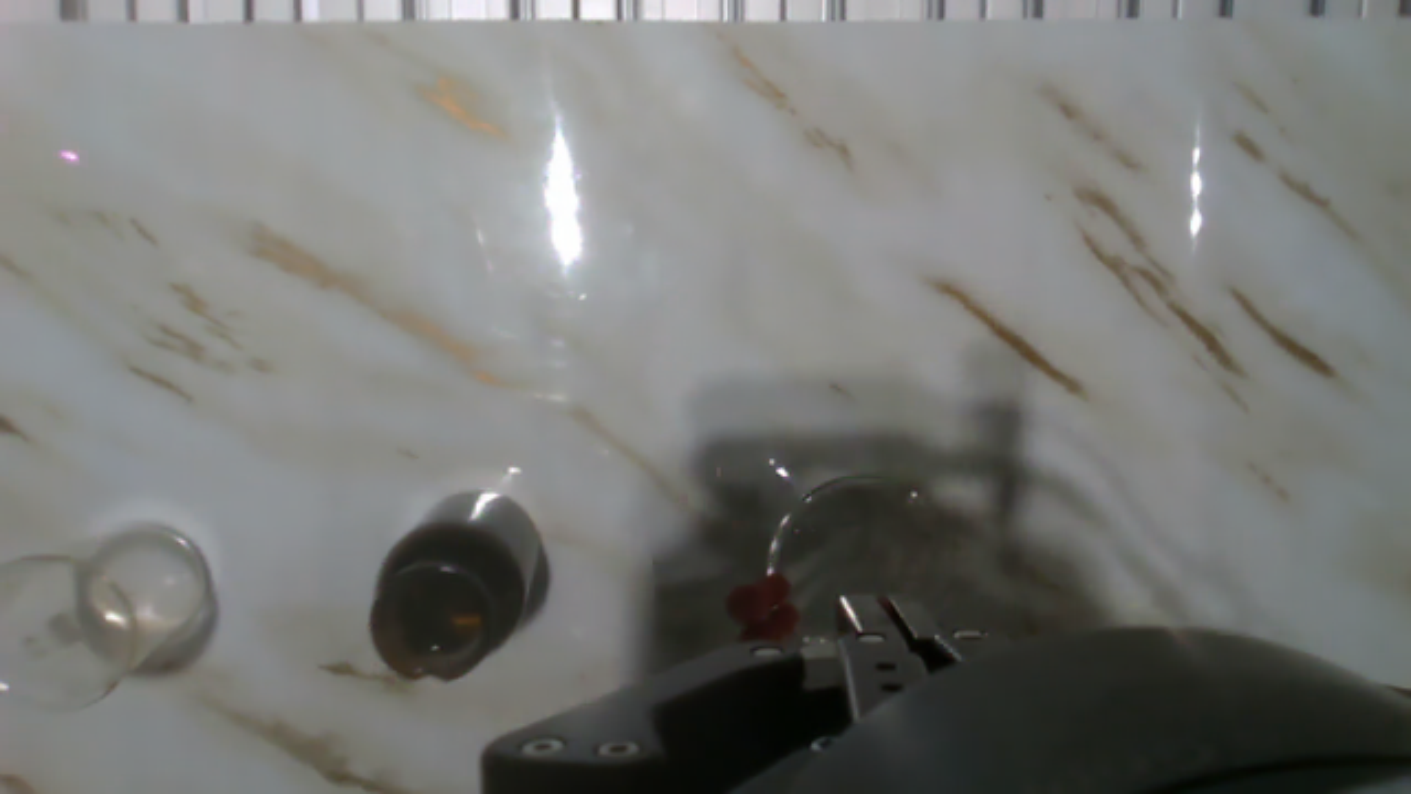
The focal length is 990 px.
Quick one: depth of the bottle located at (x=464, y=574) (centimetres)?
Somewhere near 34.7 cm.
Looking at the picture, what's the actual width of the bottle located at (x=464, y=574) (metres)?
Maybe 0.054 m.
